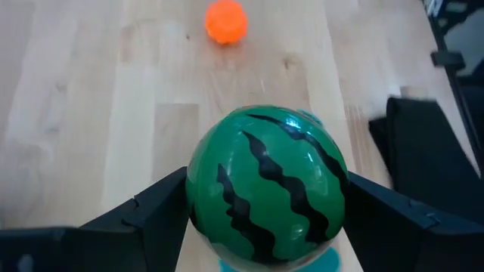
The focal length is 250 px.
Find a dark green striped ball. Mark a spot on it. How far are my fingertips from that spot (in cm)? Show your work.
Where the fingertips would meet: at (266, 181), depth: about 11.0 cm
Dark green striped ball: at (266, 185), depth: about 7.5 cm
Ahead = object depth - fingertip depth = 7.5 - 11.0 = -3.5 cm
Right of the fingertips: about -0.3 cm
Down from the fingertips: about -0.5 cm
Straight-line distance = sqrt(ahead^2 + right^2 + down^2) = sqrt((-3.5)^2 + (-0.3)^2 + (-0.5)^2) = 3.5 cm
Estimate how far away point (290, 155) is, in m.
0.08
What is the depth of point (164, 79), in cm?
27.9
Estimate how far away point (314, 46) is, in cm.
33.3
